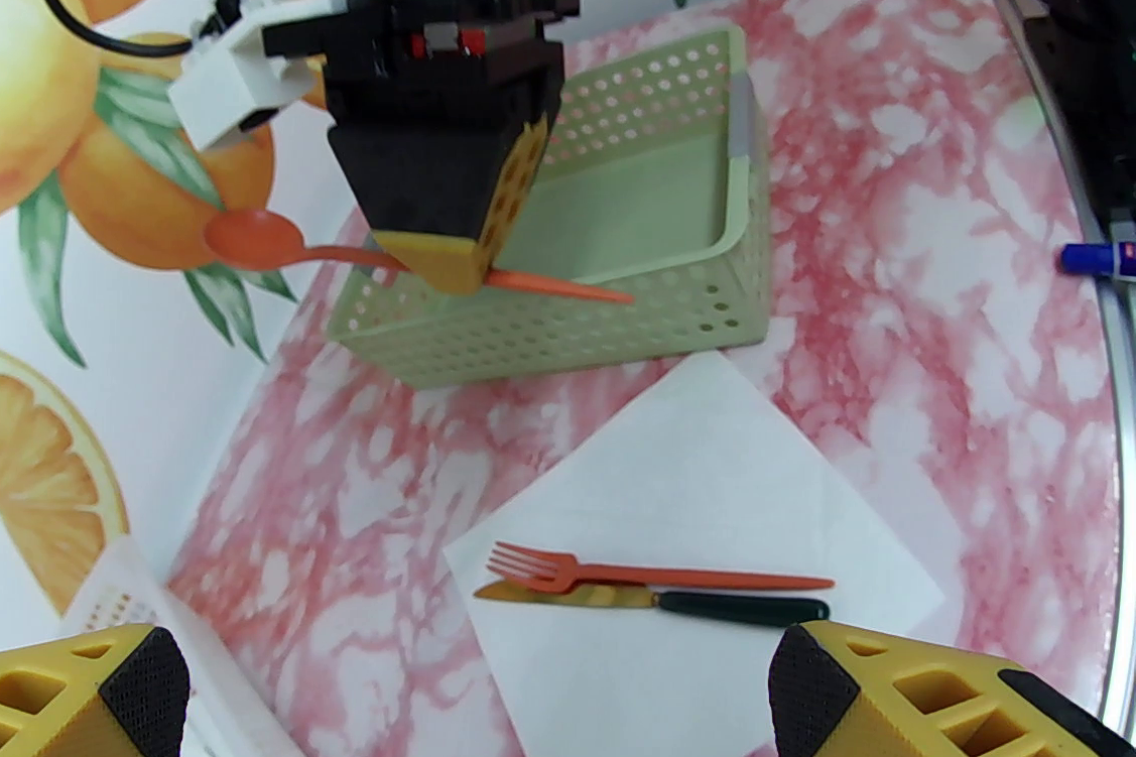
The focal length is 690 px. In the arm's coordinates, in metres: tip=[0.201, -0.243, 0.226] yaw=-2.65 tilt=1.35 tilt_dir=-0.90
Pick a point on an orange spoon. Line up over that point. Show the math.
Orange spoon: pixel (251, 240)
Spot straight below the gripper: (775, 754)
Error right in the image ≈ -0.097 m
Error up in the image ≈ 0.188 m
Image right, in the arm's axes = (cos(yaw), sin(yaw)) = (cos(-2.65), sin(-2.65)) = (-0.882, -0.472)
Image up, in the arm's axes = (-sin(yaw), cos(yaw)) = (0.472, -0.882)
Move = error right × image right + error up × image up = -0.097 × (-0.882, -0.472) + 0.188 × (0.472, -0.882) = (0.174, -0.120) m
Target = tip + move = (0.201, -0.243) + (0.174, -0.120) = (0.375, -0.363) m
Distance to move = √(0.174² + (-0.120)²) = 0.211 m
Already lined up (within 0.02 m)? 0.211 ≥ 0.02, so no
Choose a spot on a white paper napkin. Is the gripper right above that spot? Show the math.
White paper napkin: pixel (627, 707)
Spot straight below the gripper: (775, 754)
Error right in the image ≈ -0.063 m
Error up in the image ≈ 0.044 m
Image right, in the arm's axes = (cos(yaw), sin(yaw)) = (cos(-2.65), sin(-2.65)) = (-0.882, -0.472)
Image up, in the arm's axes = (-sin(yaw), cos(yaw)) = (0.472, -0.882)
Move = error right × image right + error up × image up = -0.063 × (-0.882, -0.472) + 0.044 × (0.472, -0.882) = (0.076, -0.009) m
Target = tip + move = (0.201, -0.243) + (0.076, -0.009) = (0.277, -0.252) m
Distance to move = √(0.076² + (-0.009)²) = 0.077 m
Lined up (within 0.02 m)? 0.077 ≥ 0.02, so no
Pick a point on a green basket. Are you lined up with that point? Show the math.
Green basket: pixel (649, 198)
Spot straight below the gripper: (775, 754)
Error right in the image ≈ 0.026 m, after correcting for the viewing angle (in raw pixels, the point is left of the landing spot)
Error up in the image ≈ 0.367 m
Image right, in the arm's axes = (cos(yaw), sin(yaw)) = (cos(-2.65), sin(-2.65)) = (-0.882, -0.472)
Image up, in the arm's axes = (-sin(yaw), cos(yaw)) = (0.472, -0.882)
Move = error right × image right + error up × image up = 0.026 × (-0.882, -0.472) + 0.367 × (0.472, -0.882) = (0.150, -0.336) m
Target = tip + move = (0.201, -0.243) + (0.150, -0.336) = (0.351, -0.579) m
Distance to move = √(0.150² + (-0.336)²) = 0.368 m
Lined up (within 0.02 m)? 0.368 ≥ 0.02, so no
